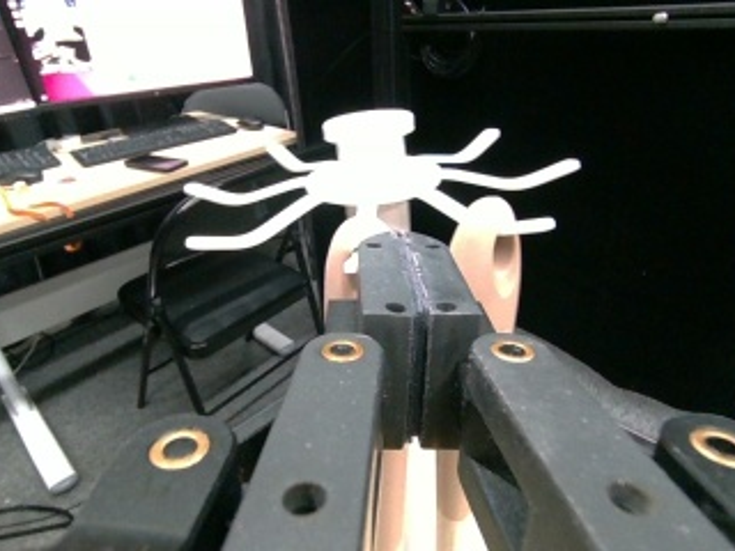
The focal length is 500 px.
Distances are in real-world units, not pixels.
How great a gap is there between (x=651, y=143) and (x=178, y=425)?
124.1 centimetres

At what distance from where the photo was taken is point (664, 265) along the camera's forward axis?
3.828 ft

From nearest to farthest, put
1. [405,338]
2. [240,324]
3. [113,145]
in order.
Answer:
1. [405,338]
2. [240,324]
3. [113,145]

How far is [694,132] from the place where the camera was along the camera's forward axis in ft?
3.324

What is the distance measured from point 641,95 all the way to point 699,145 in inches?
6.14

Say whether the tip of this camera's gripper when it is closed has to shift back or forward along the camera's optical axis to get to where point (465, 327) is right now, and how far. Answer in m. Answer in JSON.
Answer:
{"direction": "back", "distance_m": 0.027}

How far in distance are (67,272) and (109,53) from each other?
0.676m

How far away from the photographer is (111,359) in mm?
1779

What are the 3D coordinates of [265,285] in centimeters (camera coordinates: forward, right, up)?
(132.1, -27.2, -2.7)

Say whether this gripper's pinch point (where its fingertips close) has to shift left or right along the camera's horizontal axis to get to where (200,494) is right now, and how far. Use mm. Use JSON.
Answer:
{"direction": "left", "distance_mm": 27}

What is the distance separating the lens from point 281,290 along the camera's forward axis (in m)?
1.320

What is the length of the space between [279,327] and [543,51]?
1265mm

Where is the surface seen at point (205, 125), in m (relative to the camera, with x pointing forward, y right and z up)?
(1.556, -0.510, 0.474)

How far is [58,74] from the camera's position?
4.346ft

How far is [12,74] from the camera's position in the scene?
127.1 centimetres

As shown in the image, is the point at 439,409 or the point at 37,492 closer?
the point at 439,409

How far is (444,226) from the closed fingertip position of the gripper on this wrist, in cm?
150.6

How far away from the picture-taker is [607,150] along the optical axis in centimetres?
115.0

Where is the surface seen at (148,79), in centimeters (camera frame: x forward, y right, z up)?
(148.4, -66.1, 59.2)

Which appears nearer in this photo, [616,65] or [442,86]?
[616,65]

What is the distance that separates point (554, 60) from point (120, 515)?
1.299 metres

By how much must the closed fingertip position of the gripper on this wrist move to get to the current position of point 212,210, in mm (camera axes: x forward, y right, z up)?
(936, -338, 145)

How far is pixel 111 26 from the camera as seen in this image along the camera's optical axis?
4.466 feet

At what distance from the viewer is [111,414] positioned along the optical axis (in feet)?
5.031

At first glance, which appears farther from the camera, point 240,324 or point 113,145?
point 113,145

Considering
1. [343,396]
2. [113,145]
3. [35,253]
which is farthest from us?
[113,145]

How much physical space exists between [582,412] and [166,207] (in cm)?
109.7
